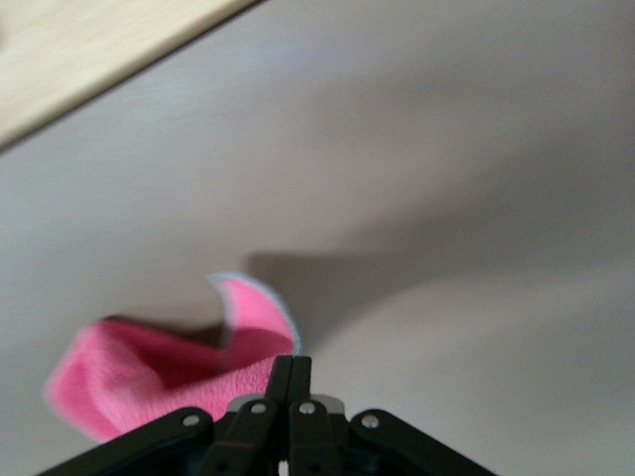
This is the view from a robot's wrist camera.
### Quick one: depth of the pink cloth @ (149, 372) in inches? Leave out the unit.
9.5

### In this picture, how far from the camera is pixel (396, 18) in inches? Leave out the unit.
7.1

### Depth to pixel (150, 35), please. Use inches. Leave out the unit.
7.0

